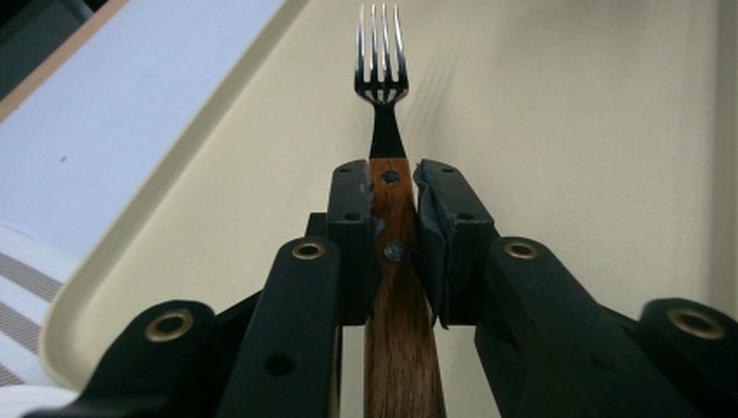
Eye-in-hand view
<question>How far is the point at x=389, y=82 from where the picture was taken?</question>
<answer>166 millimeters from the camera.</answer>
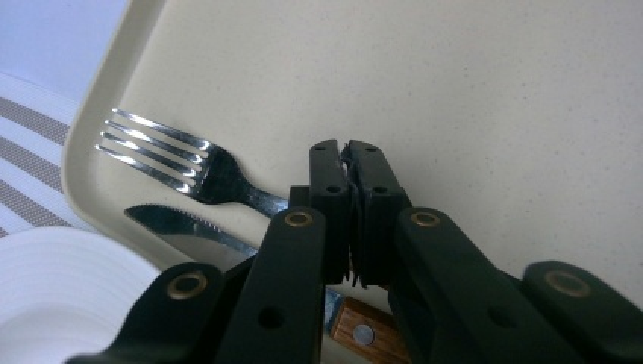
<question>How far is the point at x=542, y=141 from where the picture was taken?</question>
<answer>96 millimeters from the camera.</answer>
